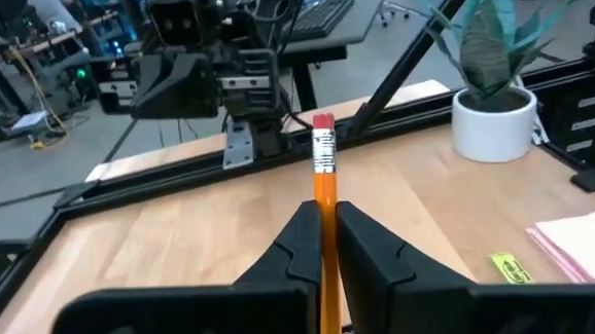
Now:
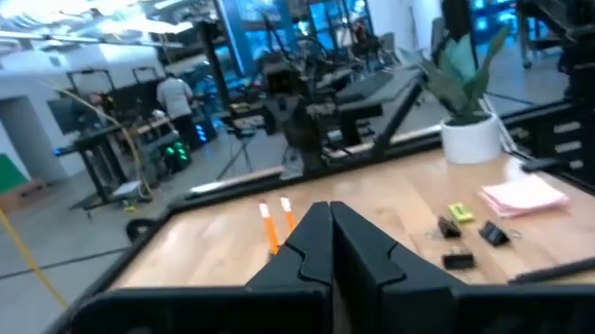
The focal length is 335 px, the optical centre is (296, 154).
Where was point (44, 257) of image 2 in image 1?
out of view
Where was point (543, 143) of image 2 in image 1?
[560, 120]
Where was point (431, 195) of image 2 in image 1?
[452, 223]
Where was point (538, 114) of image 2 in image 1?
[564, 82]
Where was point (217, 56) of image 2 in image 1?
out of view
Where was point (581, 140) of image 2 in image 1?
out of view
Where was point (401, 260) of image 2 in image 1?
on the gripper
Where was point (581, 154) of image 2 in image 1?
[593, 132]
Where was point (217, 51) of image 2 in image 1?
out of view
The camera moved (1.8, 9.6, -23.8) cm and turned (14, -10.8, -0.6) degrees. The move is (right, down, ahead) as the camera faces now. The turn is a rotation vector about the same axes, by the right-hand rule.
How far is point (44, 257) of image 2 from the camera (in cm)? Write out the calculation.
In image 1: out of view, so can't triangulate
Estimated depth ≈ 312.4 cm
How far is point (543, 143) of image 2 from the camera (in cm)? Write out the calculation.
In image 1: (560, 120)
Lens distortion: small
Without the rotation = (560, 120) rotated by (-14, 10.8, 0.6) degrees = (684, 208)
Disparity in x = 684 − 543 = 141 px
Pixels from centre = 684 − 296 = 388 px
Depth = (focal length × move right − pixels from centre × move ahead) / disparity = (335 × 1.8 − 388 × (-23.8)) / 141 = (603 − (-9234.4)) / 141 = 9837.4 / 141 = 69.8 cm
